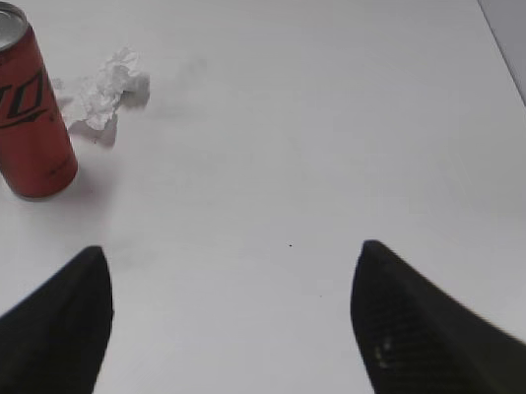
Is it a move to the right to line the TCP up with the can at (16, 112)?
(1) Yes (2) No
2
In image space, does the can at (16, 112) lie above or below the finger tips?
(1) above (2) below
1
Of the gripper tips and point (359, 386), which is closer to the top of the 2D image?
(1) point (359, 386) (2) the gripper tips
2
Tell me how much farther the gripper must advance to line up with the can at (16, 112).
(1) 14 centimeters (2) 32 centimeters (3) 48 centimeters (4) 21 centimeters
4
